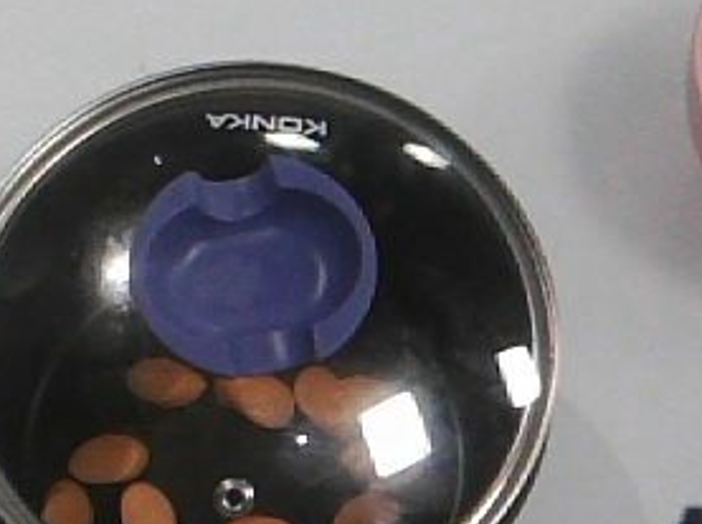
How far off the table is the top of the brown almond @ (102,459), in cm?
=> 2.6
